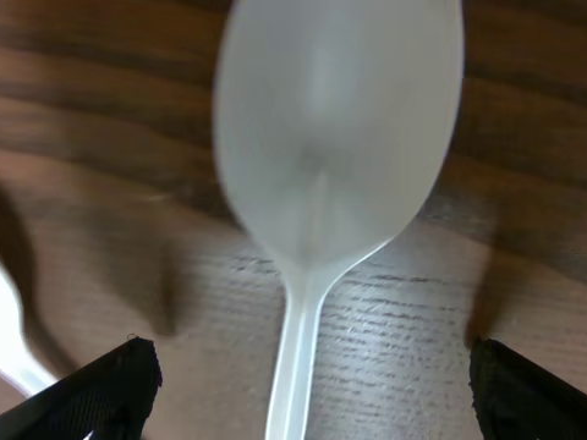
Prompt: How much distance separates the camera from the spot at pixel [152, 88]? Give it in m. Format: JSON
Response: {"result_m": 0.075}

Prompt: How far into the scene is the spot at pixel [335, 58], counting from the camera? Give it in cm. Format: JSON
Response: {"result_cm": 7.0}

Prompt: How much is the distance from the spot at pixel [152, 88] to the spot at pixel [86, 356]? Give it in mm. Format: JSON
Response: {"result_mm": 78}

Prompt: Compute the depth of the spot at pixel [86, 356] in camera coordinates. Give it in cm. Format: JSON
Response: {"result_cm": 11.1}

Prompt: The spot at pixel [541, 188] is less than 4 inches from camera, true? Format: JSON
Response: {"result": true}

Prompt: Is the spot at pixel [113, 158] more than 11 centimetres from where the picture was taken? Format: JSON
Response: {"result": false}

